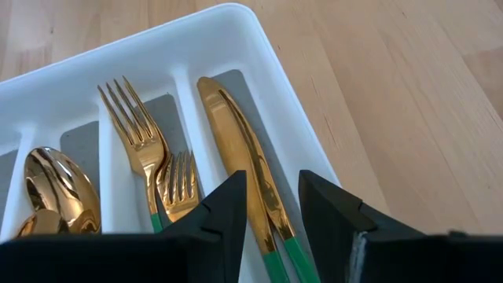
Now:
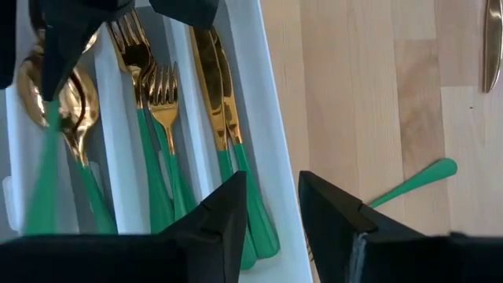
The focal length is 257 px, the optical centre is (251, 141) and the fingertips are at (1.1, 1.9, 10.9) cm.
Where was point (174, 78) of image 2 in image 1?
[192, 165]
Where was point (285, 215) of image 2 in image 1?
out of view
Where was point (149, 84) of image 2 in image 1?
[164, 180]
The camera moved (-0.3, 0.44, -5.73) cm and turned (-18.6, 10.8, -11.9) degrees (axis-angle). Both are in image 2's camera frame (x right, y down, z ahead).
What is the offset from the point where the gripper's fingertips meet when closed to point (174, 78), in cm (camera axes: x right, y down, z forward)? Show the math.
Same point in image 1: (192, 165)
Lens distortion: small
With the camera's turn undone = (192, 165) rotated by (18.6, -10.8, 11.9) degrees = (140, 60)
Shift in x = 140 - 174 = -34 px
Pixels from centre = 140 - 251 = -111 px
Depth = (focal length × move right - pixels from centre × move ahead) / shift = (257 × (-0.3) - (-111) × (-5.73)) / (-34) = (-77.1 - 636.03) / (-34) = -713.13 / (-34) = 21.0 cm
Right of the camera = (x - centre x) × depth / focal length = (174 - 251) × 21.0 / 257 = -6.3 cm
Down from the camera = (y - centre y) × depth / focal length = (78 - 141) × 21.0 / 257 = -5.1 cm
Offset = (right, down, depth) - fingertips = (-6.3, -5.1, 21.0) - (1.1, 1.9, 10.9) = (-7.4, -7.0, 10.1) cm
Between the fingers? no
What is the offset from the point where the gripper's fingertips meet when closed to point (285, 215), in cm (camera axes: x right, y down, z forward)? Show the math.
Same point in image 1: out of view, so can't triangulate
Depth by eye ≈ 20.1 cm
Right of the camera = (x - centre x) × depth / focal length = (285 - 251) × 20.1 / 257 = 2.7 cm
Down from the camera = (y - centre y) × depth / focal length = (215 - 141) × 20.1 / 257 = 5.8 cm
Offset = (right, down, depth) - fingertips = (2.7, 5.8, 20.1) - (1.1, 1.9, 10.9) = (1.6, 3.9, 9.2) cm
Between the fingers? no
